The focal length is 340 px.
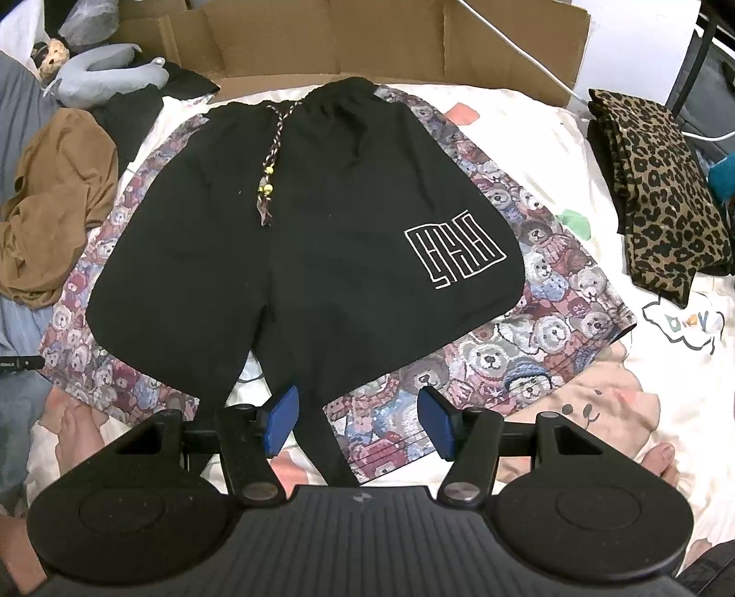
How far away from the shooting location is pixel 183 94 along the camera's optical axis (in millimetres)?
547

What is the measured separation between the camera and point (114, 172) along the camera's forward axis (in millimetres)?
435

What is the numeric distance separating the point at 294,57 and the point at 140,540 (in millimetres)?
790

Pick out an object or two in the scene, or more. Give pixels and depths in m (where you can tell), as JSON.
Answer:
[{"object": "folded leopard-print garment", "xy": [662, 184]}, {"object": "shorts", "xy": [294, 239], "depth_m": 0.359}, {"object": "light sheet", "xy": [561, 152], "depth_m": 0.401}]

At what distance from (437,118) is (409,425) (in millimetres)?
406

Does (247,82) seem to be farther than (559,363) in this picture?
Yes

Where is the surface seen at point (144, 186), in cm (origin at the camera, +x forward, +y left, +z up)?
(43.9, 35.3, 20.0)

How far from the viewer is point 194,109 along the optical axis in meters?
0.53

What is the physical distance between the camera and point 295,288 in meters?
0.33

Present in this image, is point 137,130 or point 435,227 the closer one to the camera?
point 435,227

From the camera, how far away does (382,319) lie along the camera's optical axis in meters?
0.31

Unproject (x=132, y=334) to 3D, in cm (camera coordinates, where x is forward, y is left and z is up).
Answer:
(32.7, 26.6, -2.7)

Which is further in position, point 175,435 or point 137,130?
point 137,130

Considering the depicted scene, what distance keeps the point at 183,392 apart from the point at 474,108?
56.2 cm

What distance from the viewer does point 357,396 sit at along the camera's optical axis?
0.910 feet

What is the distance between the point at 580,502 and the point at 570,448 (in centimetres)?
3.0

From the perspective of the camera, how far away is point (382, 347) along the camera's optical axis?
0.976 feet

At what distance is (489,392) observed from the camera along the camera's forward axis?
0.896 feet
